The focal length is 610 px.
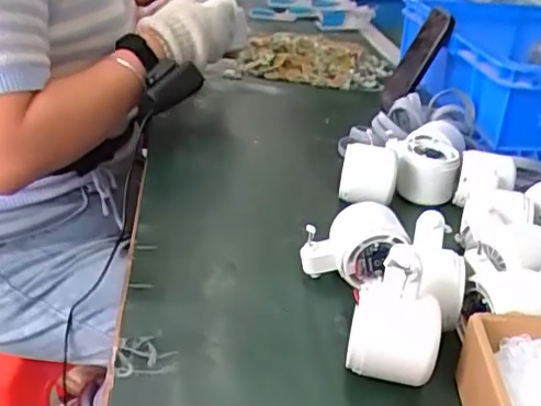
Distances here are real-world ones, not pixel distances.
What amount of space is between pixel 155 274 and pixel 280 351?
0.382 feet

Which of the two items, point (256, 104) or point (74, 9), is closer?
point (74, 9)

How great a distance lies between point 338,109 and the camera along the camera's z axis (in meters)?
0.845

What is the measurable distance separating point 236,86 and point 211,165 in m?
0.189

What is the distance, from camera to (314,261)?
1.569 feet

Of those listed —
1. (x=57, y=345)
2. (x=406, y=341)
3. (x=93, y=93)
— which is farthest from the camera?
(x=57, y=345)

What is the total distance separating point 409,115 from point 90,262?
0.439 metres

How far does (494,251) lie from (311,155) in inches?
12.82

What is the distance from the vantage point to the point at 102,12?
66.2 cm

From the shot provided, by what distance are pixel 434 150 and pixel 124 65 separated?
330mm

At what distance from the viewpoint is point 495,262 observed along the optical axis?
0.464 meters

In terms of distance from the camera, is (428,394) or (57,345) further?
(57,345)

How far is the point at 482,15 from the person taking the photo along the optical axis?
0.973 metres

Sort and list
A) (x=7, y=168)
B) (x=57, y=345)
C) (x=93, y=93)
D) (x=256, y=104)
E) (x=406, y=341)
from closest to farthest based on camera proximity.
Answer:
(x=406, y=341)
(x=7, y=168)
(x=93, y=93)
(x=57, y=345)
(x=256, y=104)

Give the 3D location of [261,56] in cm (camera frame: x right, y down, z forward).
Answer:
(-1.4, -23.7, 99.2)

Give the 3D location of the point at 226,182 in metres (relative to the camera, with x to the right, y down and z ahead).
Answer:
(-0.056, -0.026, 0.782)

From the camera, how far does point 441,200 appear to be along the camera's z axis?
2.067 feet

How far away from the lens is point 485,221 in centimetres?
50.3

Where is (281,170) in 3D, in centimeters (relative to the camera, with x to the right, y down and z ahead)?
(1.4, -4.1, 77.1)

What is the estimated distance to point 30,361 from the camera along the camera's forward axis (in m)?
0.773

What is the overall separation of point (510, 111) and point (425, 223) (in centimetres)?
32.7

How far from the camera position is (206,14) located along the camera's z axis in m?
0.716

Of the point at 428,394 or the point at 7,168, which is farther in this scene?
the point at 7,168
